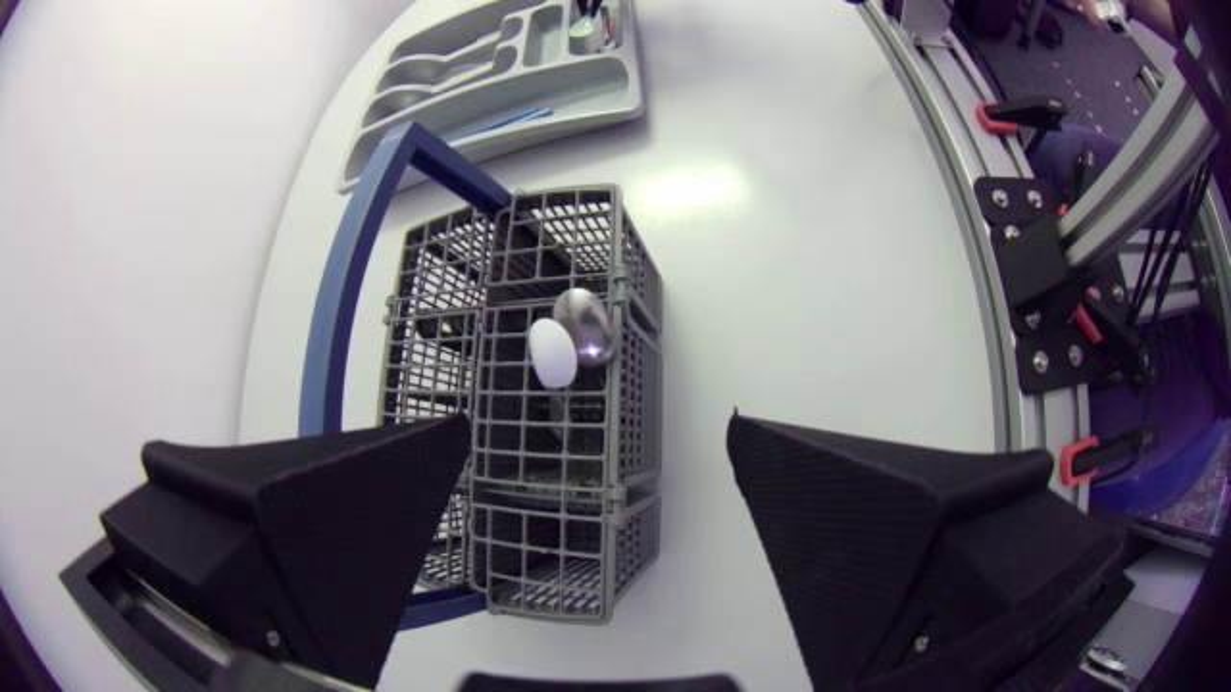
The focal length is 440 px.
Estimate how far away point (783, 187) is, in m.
0.31
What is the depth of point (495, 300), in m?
0.22
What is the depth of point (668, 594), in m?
0.25
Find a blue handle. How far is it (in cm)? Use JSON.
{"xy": [412, 147], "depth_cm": 16.3}
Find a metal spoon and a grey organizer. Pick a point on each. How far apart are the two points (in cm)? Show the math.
Metal spoon: pixel (579, 310), depth ≈ 18.3 cm
Grey organizer: pixel (535, 554), depth ≈ 18.5 cm
Difference across the image ≈ 11.9 cm
Depth difference = 18.5 - 18.3 = 0.2 cm
Distance = √(difference across the image² + depth difference²) = √(11.9² + 0.2²) = 11.9 cm
